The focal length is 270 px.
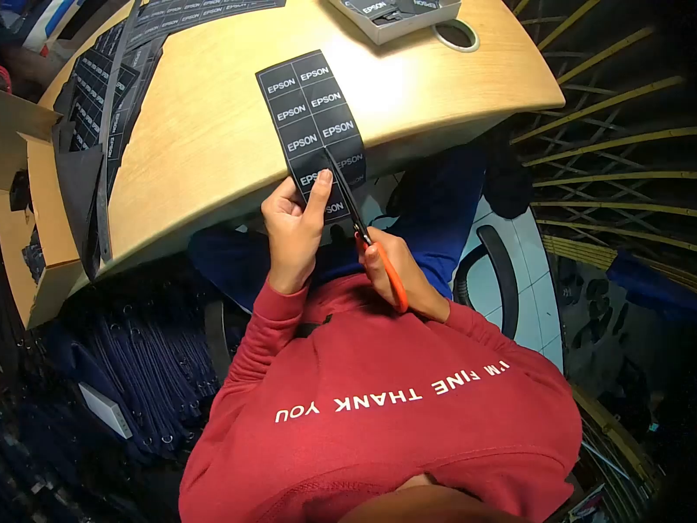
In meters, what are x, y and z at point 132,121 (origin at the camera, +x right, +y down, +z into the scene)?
(-0.301, -0.206, 0.249)

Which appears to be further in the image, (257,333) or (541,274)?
(541,274)

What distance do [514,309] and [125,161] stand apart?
0.73m

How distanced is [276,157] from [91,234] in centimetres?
31.3

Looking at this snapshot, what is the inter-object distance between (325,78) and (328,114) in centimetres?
5.1

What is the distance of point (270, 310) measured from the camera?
294 millimetres

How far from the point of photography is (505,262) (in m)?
0.47

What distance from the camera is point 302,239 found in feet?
0.87

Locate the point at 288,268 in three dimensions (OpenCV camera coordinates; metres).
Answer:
(-0.062, 0.007, 0.272)

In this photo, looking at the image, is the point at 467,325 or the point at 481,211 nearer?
the point at 467,325

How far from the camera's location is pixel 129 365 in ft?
1.43

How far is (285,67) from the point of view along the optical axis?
0.24 meters

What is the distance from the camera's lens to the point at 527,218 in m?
0.99

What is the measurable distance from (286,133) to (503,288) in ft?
1.51

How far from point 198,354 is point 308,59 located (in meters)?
0.74

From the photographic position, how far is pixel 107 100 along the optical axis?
0.23 metres

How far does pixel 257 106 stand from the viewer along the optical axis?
25.2 cm

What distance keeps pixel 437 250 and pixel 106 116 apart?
663 mm

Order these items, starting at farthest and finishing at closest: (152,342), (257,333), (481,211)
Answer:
(481,211) > (152,342) > (257,333)

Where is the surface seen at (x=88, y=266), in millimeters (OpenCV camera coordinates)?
(-386, 6, 258)

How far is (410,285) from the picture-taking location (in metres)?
0.31

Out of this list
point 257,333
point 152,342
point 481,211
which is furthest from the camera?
point 481,211
